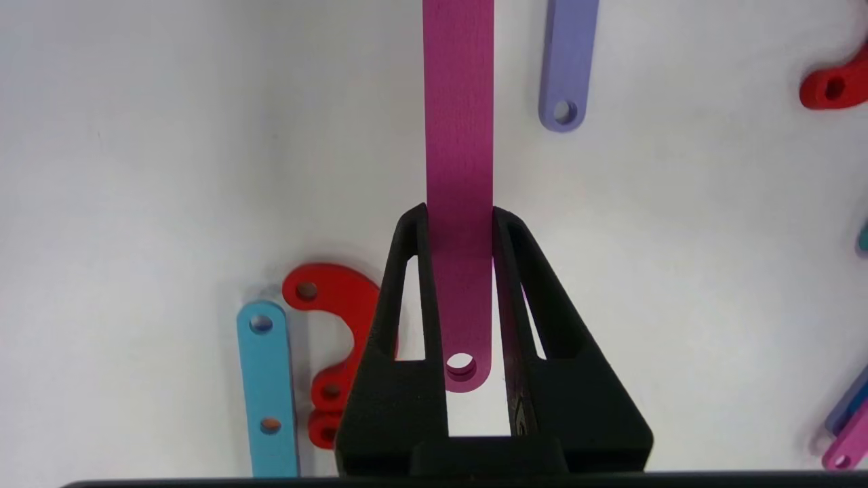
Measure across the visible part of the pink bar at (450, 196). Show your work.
Actual size: about 1.8 cm
Opposite edges: (427, 196), (492, 196)
Size in pixels = 492 - 427 = 65 px
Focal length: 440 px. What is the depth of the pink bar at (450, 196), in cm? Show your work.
Depth = focal length * actual size / size in pixels = 440 * 1.8 / 65 = 12.2 cm
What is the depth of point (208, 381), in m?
0.200
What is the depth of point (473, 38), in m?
0.112
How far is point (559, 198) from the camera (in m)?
0.199
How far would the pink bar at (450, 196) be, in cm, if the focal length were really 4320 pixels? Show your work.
Depth = focal length * actual size / size in pixels = 4320 * 1.8 / 65 = 119.6 cm
